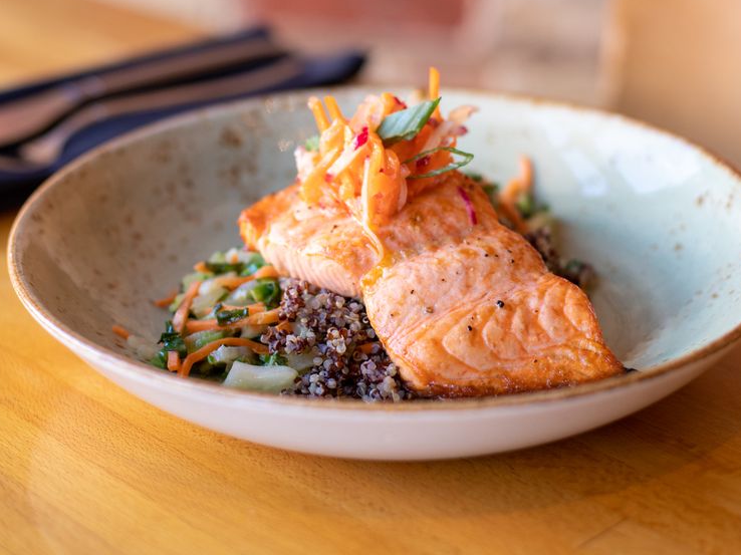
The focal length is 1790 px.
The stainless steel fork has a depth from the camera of eighty centimetres.
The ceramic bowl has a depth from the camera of sixty-nine centimetres.
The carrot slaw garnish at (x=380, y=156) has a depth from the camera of sixty-one centimetres.
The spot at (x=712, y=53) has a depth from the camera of ninety-six centimetres.
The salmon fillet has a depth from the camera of fifty-nine centimetres.
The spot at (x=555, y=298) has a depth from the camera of fifty-nine centimetres.
